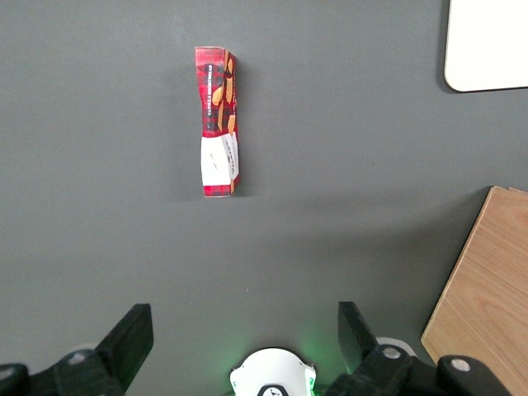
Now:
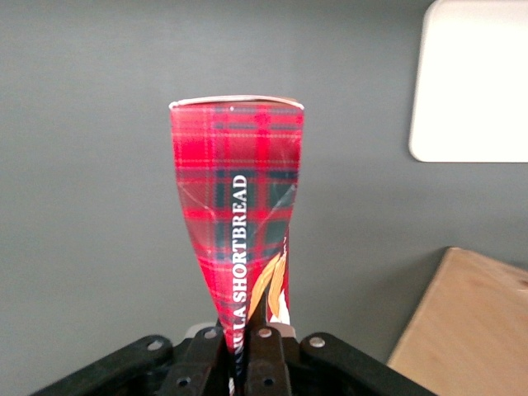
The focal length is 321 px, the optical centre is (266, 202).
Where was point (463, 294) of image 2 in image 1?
[512, 231]
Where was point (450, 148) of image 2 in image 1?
[486, 75]
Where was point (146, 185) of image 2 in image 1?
[162, 142]
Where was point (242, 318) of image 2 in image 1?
moved
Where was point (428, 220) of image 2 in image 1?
[465, 158]
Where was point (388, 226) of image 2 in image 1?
[422, 168]
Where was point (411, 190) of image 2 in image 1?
[445, 127]
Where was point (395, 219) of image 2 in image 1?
[429, 159]
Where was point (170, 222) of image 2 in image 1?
[190, 181]
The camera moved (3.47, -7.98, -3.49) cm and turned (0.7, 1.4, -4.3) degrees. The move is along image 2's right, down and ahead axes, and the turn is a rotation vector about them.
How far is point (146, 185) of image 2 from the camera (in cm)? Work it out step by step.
Match in image 1: (162, 142)
Lens distortion: small
With the camera's turn undone = (162, 142) rotated by (-0.7, -1.4, 4.3) degrees = (158, 138)
Parallax in y = 138 - 185 = -47 px
Pixels from centre = 138 - 202 = -64 px
Depth = (focal length * move down - pixels from centre * move ahead) / parallax = (321 * (-7.98) - (-64) * (-3.49)) / (-47) = (-2561.58 - 223.36) / (-47) = -2784.94 / (-47) = 59.3 cm
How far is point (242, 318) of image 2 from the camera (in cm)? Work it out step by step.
Match in image 1: it moved, so can't triangulate
Estimated depth ~ 11.5 cm
